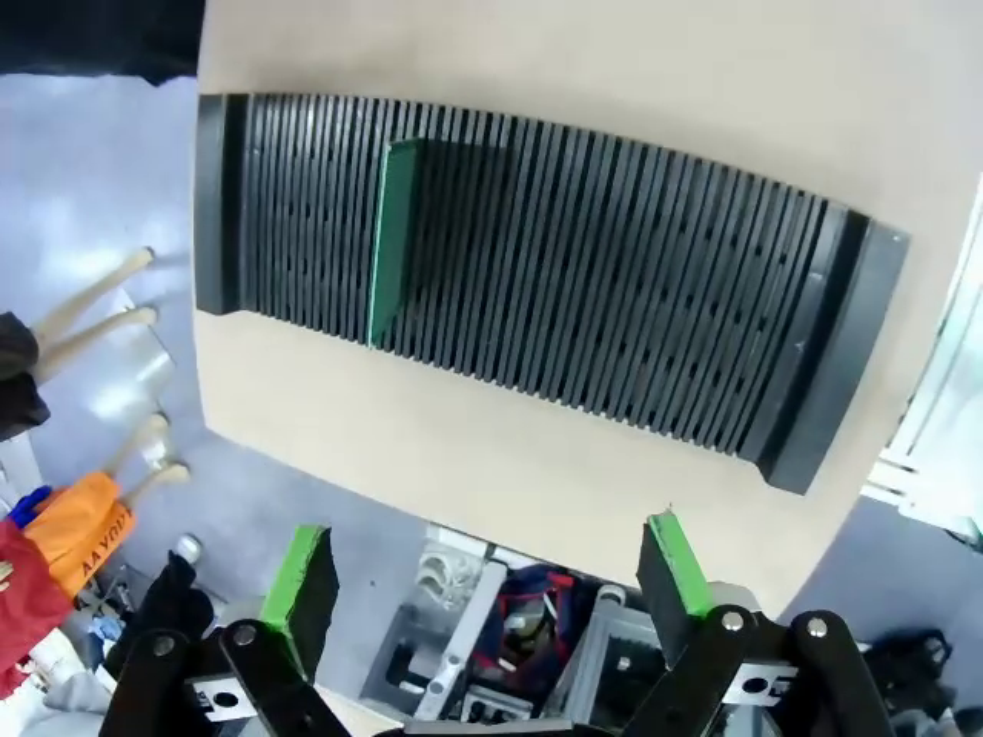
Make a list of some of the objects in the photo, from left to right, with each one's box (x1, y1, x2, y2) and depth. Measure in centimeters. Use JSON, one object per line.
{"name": "orange bag", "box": [23, 471, 135, 597], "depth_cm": 143.5}
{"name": "wooden chair leg", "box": [34, 307, 157, 385], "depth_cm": 140.6}
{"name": "wooden chair leg", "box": [103, 413, 169, 479], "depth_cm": 193.7}
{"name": "wooden chair leg", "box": [121, 464, 190, 510], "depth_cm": 198.0}
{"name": "black slotted rack", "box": [197, 95, 905, 491], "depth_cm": 31.4}
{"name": "black bag", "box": [863, 630, 955, 720], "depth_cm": 122.3}

